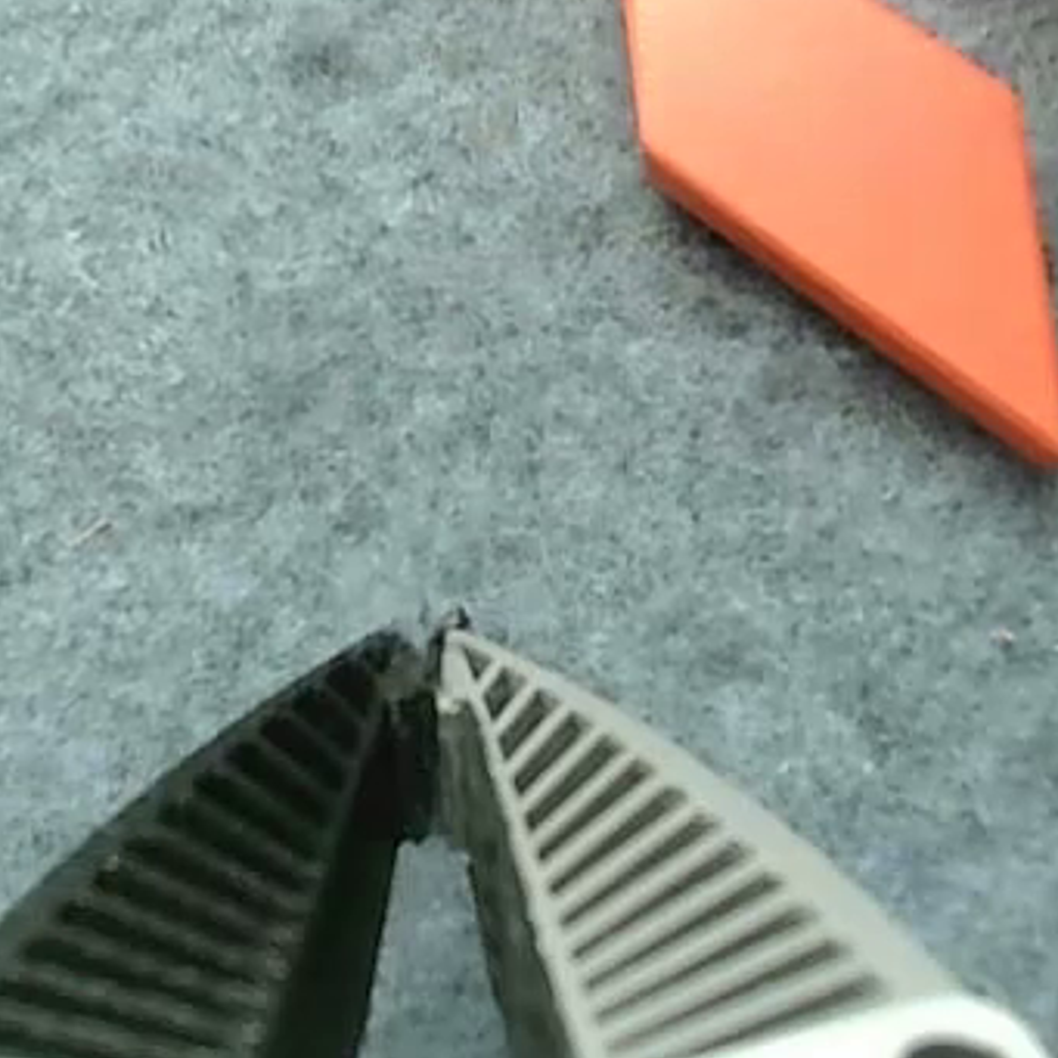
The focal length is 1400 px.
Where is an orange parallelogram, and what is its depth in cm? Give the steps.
Position in the image: (842, 138)
Edges: (754, 259), (921, 27)
Size in the image = √((921 - 754)² + (259 - 27)²) = 286 px
True size ≈ 2.6 cm
Distance from the camera = focal length · true size / size in the image = 1400 · 2.6 / 286 = 12.7 cm
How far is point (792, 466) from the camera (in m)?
0.137
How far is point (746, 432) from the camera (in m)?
0.138
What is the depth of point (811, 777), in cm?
13.4
